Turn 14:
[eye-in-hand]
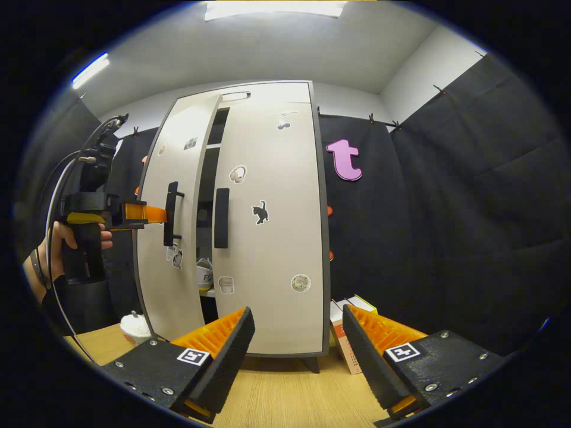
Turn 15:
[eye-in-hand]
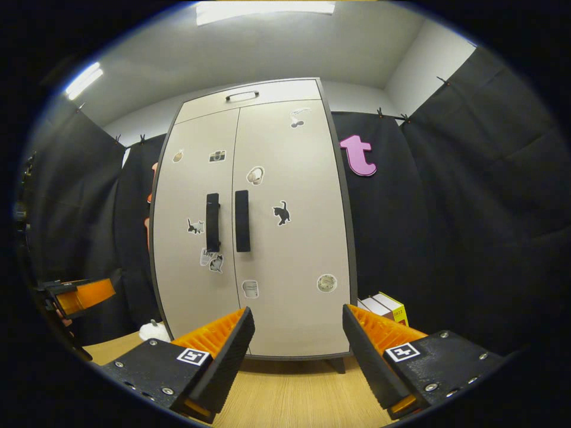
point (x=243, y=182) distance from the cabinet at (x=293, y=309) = 35.4 cm
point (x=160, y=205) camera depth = 45.8 cm
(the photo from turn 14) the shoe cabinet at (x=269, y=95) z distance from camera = 52.0 cm
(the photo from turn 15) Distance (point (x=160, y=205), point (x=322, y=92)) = 63.8 cm
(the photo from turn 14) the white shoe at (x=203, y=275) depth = 42.5 cm
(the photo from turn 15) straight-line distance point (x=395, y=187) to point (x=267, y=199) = 77.0 cm
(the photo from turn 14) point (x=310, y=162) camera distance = 45.5 cm
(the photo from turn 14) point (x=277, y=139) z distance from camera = 46.9 cm
